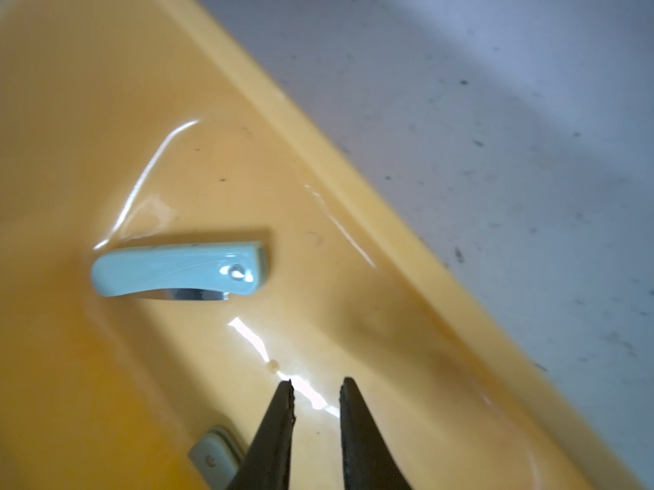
pixel x=608, y=442 z-depth	103 mm
camera-to-pixel x=124, y=234 distance	133 mm
distance pixel x=585, y=410 to pixel x=421, y=191	93 mm
pixel x=426, y=396 range from camera	112 mm
pixel x=585, y=410 z-depth	104 mm
